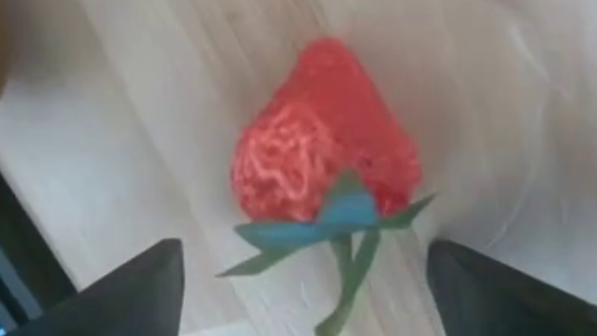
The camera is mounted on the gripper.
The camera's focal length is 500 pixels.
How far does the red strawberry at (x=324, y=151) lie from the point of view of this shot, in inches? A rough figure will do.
3 in

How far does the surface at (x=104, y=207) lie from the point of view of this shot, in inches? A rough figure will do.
5 in

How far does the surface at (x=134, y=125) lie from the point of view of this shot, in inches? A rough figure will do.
4 in

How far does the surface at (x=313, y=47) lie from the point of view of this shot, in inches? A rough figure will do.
4 in

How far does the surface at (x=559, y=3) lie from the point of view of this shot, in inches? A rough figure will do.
4 in

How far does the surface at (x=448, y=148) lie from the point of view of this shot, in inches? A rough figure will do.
4 in

